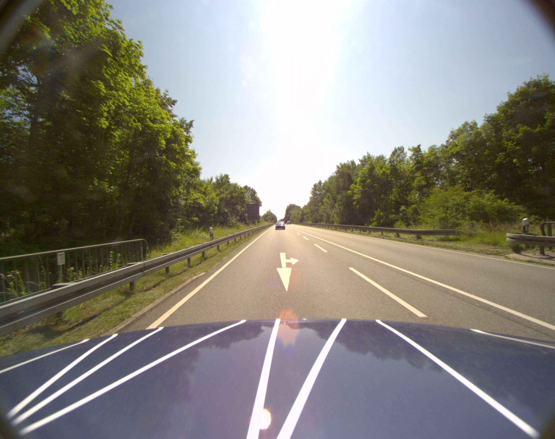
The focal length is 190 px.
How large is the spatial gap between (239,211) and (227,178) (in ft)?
36.8

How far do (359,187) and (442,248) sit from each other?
18.5 meters

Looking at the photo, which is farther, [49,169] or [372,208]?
[372,208]

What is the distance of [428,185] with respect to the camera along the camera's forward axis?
21616 mm

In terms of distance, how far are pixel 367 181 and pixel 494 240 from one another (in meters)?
20.7

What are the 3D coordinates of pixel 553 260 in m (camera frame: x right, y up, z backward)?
(8.99, -1.27, -6.38)

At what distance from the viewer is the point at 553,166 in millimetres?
12596

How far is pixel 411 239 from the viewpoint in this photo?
1278cm

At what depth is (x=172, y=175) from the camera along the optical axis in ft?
40.8

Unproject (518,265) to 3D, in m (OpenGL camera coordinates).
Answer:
(7.80, -1.43, -6.34)

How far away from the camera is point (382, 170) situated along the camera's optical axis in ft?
85.0

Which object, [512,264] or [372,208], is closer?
[512,264]

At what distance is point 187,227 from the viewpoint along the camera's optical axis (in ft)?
56.6

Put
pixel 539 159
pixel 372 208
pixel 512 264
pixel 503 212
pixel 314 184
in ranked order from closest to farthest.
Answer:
1. pixel 512 264
2. pixel 503 212
3. pixel 539 159
4. pixel 372 208
5. pixel 314 184

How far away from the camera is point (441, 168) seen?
21.1 metres

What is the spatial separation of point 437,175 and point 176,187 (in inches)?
1008

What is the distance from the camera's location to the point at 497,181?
15.4 metres

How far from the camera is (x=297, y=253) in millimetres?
9921

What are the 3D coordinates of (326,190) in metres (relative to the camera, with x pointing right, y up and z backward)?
(12.48, 8.15, -51.17)

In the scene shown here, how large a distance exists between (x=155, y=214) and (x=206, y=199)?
422 inches

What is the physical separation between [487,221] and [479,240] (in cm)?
495

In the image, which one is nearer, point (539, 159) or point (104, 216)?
point (104, 216)

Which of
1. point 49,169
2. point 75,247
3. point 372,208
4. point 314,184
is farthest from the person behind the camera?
point 314,184
